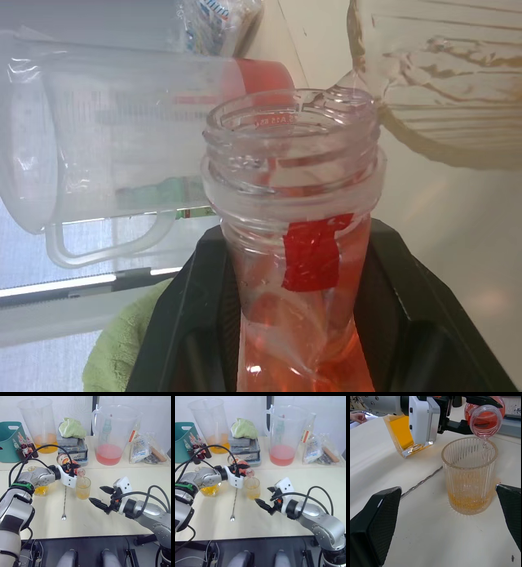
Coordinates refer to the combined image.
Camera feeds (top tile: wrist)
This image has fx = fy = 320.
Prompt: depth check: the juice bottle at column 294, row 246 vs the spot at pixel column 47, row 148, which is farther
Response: The spot at pixel column 47, row 148.

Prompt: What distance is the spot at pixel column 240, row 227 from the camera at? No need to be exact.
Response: Roughly 65 millimetres.

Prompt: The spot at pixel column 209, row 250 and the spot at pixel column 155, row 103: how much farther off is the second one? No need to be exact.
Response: Roughly 205 millimetres.

